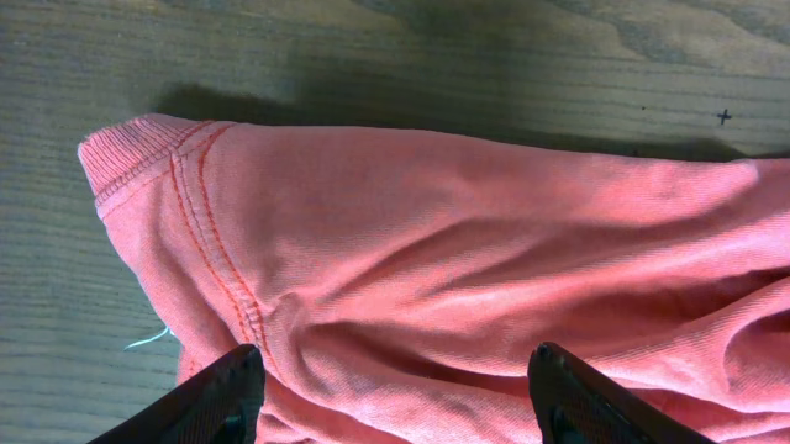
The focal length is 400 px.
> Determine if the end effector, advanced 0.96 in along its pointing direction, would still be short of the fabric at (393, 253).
Yes
